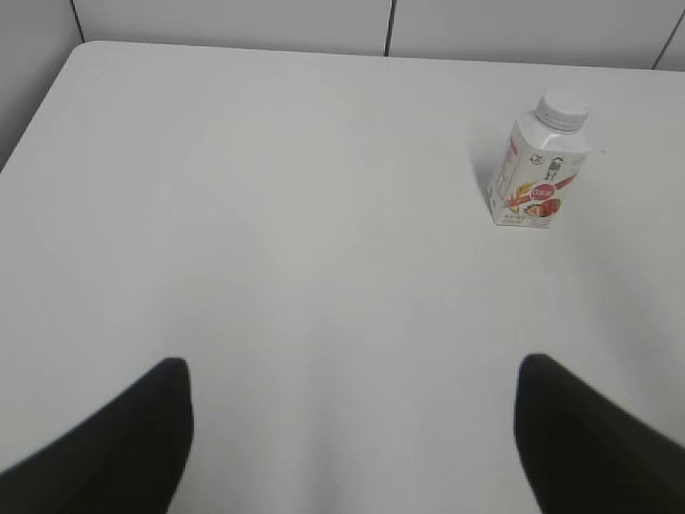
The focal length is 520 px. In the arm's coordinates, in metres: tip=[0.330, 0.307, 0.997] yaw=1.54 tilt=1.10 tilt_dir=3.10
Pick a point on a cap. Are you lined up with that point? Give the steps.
Cap: at (562, 107)
Going straight down, the gripper lands: below the image
Error right in the image ≈ 0.176 m
Error up in the image ≈ 0.318 m
Image right, in the arm's axes = (cos(yaw), sin(yaw)) = (cos(1.54), sin(1.54)) = (0.031, 1.000)
Image up, in the arm's axes = (-sin(yaw), cos(yaw)) = (-1.000, 0.031)
Move = error right * image right + error up * image up = 0.176 * (0.031, 1.000) + 0.318 * (-1.000, 0.031) = (-0.313, 0.186) m
Target = tip + move = (0.330, 0.307) + (-0.313, 0.186) = (0.017, 0.493) m
Length of the move = sqrt((-0.313)^2 + 0.186^2) = 0.364 m
Lined up (within 0.02 m)? 0.364 >= 0.02, so no
